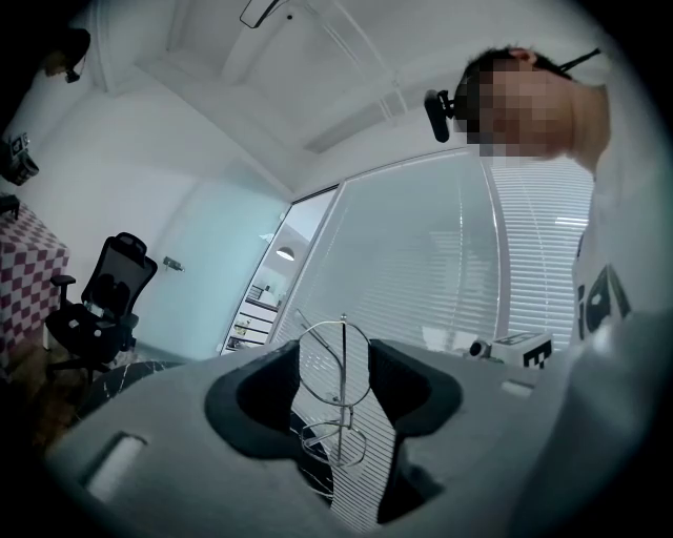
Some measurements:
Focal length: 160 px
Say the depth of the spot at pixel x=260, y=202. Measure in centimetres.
196cm

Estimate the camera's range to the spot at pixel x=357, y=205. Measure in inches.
46in

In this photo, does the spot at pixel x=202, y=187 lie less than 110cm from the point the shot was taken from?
No

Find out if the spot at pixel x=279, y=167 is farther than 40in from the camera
Yes

